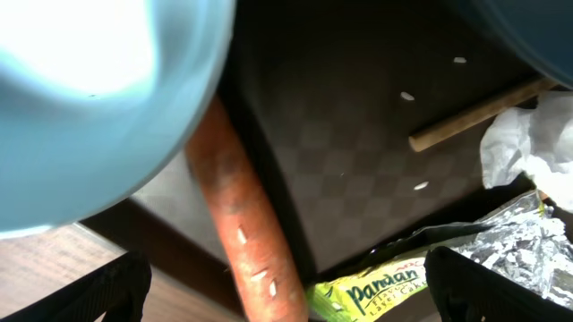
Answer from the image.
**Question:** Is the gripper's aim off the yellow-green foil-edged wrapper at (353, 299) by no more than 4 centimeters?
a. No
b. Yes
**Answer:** a

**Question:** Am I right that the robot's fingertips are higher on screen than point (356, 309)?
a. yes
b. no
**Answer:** a

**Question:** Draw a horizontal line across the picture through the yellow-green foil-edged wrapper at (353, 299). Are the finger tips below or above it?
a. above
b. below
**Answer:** a

